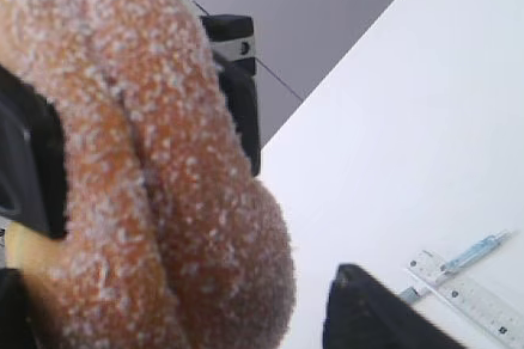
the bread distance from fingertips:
19 millimetres
